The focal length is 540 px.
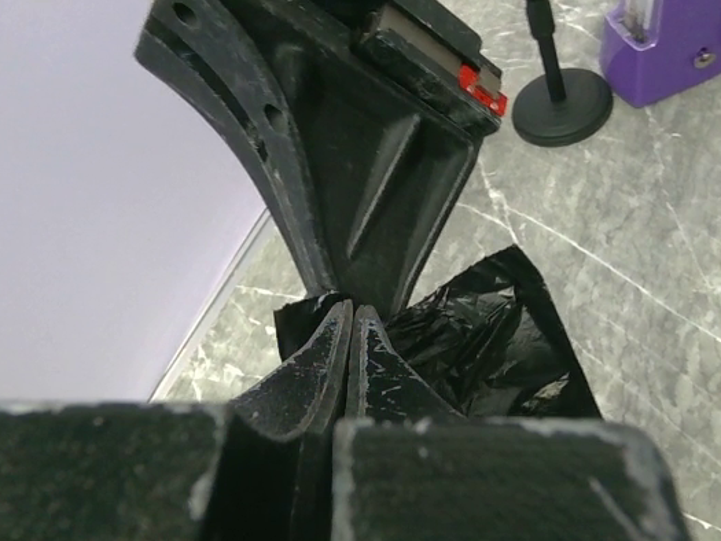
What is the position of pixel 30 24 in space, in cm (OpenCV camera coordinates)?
(-29.8, -22.3, 48.4)

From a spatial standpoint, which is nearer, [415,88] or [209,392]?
[415,88]

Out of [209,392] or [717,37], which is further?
[209,392]

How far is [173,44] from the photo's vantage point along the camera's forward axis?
0.15 meters

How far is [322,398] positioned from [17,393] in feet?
1.94

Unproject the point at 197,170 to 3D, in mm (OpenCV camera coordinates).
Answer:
(-201, -123, 666)

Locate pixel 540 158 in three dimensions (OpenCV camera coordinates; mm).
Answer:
(197, -123, 578)

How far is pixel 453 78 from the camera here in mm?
153

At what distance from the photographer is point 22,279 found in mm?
535

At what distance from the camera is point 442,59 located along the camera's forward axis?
151 millimetres

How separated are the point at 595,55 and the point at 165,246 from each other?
56.5cm

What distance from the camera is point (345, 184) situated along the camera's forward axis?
0.524 ft

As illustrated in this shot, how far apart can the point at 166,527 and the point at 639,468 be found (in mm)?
28

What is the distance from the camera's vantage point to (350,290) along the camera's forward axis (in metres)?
0.16

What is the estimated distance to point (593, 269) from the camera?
1.601 ft

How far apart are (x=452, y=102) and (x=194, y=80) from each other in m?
0.08

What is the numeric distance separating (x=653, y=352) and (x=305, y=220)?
0.38m

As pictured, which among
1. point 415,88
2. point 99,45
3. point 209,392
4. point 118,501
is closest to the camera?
point 118,501

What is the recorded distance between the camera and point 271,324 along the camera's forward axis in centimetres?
63.1

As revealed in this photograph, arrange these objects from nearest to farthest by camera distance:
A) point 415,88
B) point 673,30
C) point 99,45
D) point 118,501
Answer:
point 118,501 → point 415,88 → point 673,30 → point 99,45

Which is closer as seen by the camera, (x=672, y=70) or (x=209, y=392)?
(x=672, y=70)

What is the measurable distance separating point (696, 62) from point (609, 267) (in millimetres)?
233

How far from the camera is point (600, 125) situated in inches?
22.12
